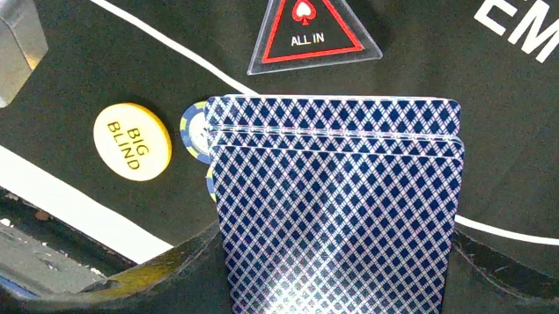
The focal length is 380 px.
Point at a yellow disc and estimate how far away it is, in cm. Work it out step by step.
Location: (131, 136)
Edge pixels: (102, 111), (162, 171)
Apparent span = √((162 - 102)² + (171 - 111)²) = 85 px
Real span ≈ 5.1 cm
Depth = focal length · real span / apparent span = 380 · 5.1 / 85 = 22.8 cm
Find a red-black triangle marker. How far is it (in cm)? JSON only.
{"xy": [312, 35], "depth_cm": 19.1}
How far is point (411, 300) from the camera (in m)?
0.11
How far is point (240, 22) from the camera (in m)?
0.20
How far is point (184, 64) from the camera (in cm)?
21.7
